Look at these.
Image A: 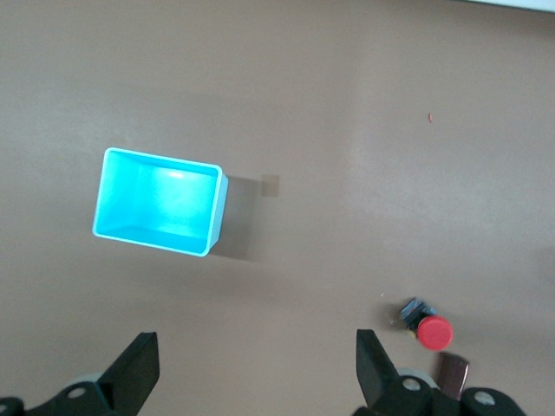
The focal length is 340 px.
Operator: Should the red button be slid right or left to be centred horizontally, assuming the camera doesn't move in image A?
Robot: Left.
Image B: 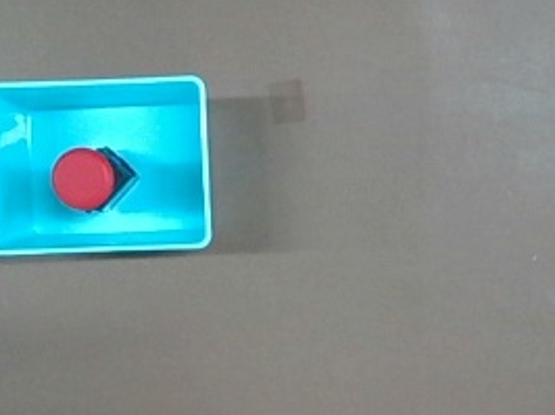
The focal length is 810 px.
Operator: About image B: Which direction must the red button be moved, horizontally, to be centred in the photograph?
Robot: Right.
